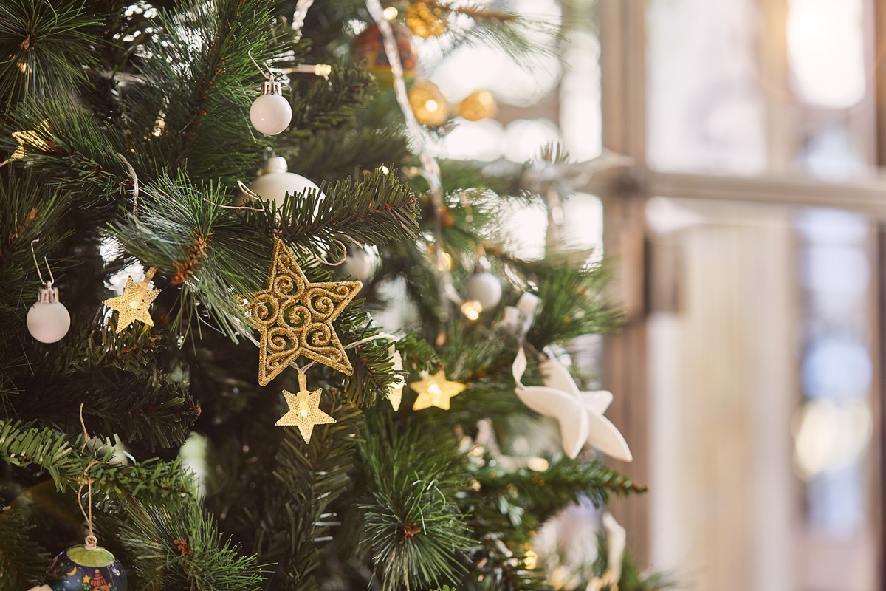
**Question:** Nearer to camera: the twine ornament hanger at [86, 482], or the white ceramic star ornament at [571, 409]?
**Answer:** twine ornament hanger

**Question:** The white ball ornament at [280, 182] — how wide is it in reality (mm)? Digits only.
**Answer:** 50

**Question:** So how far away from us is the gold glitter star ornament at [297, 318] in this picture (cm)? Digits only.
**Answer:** 74.0

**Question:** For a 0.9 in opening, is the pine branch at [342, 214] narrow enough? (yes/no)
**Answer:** no

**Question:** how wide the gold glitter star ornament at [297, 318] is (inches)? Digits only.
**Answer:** 3.2

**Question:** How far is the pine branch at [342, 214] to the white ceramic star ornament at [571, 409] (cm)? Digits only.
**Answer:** 27.2

